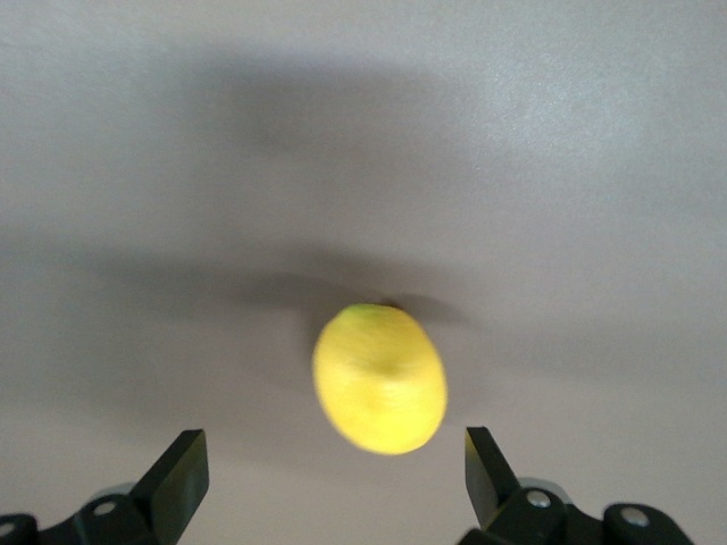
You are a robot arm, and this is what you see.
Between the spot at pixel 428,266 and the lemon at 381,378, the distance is 6.6cm.
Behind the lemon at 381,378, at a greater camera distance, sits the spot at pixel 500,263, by 3.2cm.
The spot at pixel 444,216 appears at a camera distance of 21.6cm.
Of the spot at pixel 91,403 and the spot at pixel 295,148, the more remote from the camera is the spot at pixel 91,403.
